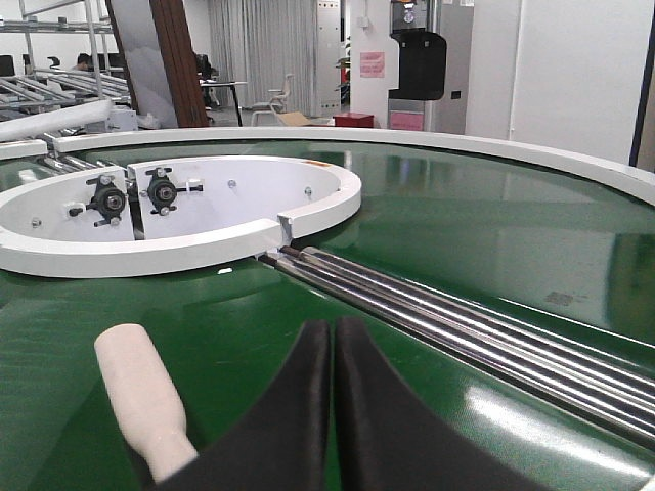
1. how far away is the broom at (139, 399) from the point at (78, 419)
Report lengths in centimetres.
10.5cm.
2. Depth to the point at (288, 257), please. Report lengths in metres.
0.677m.
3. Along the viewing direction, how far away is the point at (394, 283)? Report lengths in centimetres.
59.5cm.
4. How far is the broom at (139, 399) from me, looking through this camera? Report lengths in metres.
0.317m.
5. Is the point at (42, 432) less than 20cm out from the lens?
No.
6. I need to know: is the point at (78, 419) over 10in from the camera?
Yes.
